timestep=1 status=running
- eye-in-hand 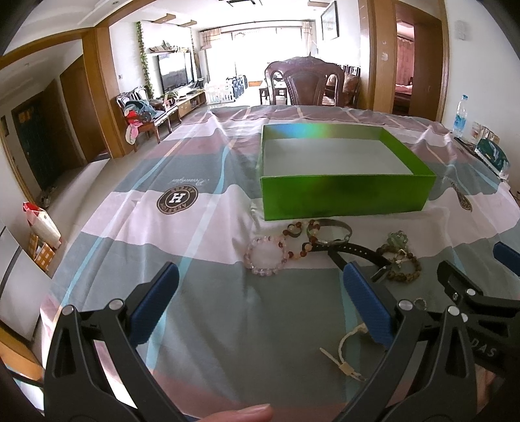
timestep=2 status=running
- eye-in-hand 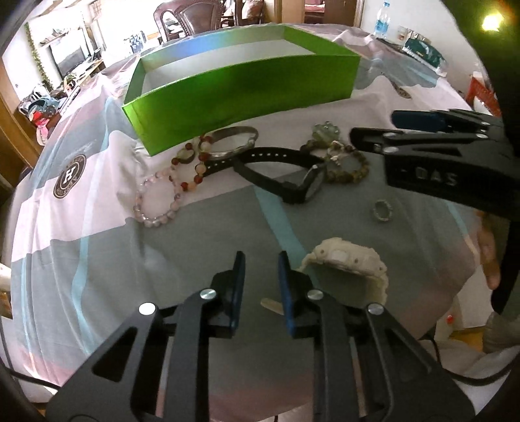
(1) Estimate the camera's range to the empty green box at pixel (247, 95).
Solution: 183 millimeters
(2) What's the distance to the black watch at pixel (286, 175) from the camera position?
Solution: 179 millimeters
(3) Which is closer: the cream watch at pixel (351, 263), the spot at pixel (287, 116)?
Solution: the cream watch at pixel (351, 263)
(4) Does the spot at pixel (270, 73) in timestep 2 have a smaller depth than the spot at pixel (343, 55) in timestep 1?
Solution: yep
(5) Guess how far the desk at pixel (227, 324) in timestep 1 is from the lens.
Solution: 178 millimeters
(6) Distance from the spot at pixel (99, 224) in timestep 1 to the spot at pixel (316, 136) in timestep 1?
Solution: 495 millimeters
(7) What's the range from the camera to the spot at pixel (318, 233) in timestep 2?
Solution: 151 millimeters
